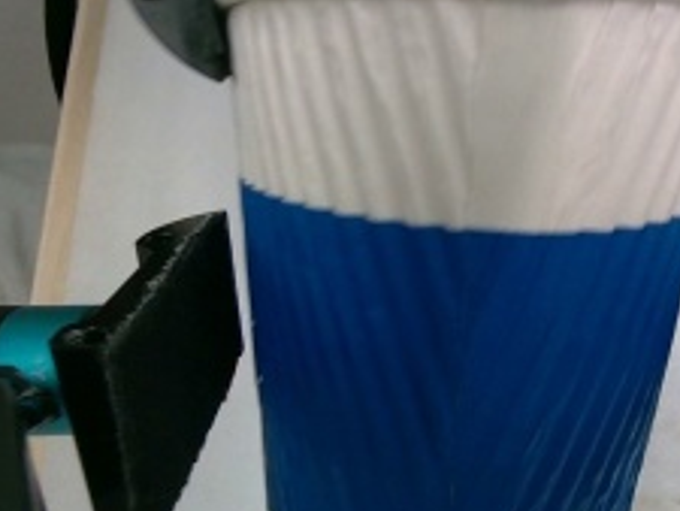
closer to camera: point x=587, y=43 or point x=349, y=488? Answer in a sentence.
That would be point x=587, y=43.
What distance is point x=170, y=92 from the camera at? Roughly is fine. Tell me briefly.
Approximately 28 cm.
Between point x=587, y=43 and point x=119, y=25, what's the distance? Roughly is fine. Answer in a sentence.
The distance is about 28 cm.
